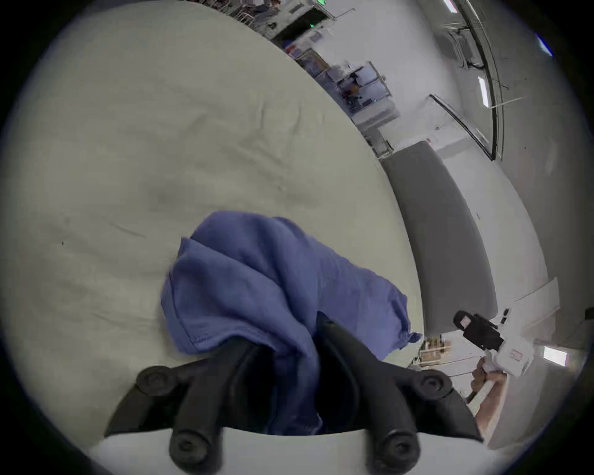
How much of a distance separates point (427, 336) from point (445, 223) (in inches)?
28.84

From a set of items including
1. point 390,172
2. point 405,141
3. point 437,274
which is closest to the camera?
point 437,274

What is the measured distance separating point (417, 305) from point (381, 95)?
838.7 centimetres

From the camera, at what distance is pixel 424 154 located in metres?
1.10

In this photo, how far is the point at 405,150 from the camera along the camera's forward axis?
1.25m

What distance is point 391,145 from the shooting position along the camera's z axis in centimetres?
698.6

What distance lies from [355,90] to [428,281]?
8189 mm

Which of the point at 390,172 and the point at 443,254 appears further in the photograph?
the point at 390,172

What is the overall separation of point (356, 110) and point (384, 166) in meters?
7.42

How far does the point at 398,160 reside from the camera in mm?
1279

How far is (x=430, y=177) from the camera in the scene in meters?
1.03

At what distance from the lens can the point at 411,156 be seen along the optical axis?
1.19 m

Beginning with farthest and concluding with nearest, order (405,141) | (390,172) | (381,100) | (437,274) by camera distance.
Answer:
(405,141)
(381,100)
(390,172)
(437,274)

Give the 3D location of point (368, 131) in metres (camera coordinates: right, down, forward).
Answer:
(2.785, -4.140, 5.637)

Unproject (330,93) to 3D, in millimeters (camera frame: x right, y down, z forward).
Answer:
(1134, -4961, 4596)

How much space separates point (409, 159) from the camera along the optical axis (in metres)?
1.20

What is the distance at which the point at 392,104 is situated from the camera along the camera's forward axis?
451.4cm

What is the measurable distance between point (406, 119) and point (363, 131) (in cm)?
258.3

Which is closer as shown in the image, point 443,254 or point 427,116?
point 443,254

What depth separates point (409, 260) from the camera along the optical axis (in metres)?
0.86

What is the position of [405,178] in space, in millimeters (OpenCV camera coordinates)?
(881, -488, 1201)

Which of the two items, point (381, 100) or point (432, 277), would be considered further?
point (381, 100)

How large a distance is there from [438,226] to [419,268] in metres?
0.31
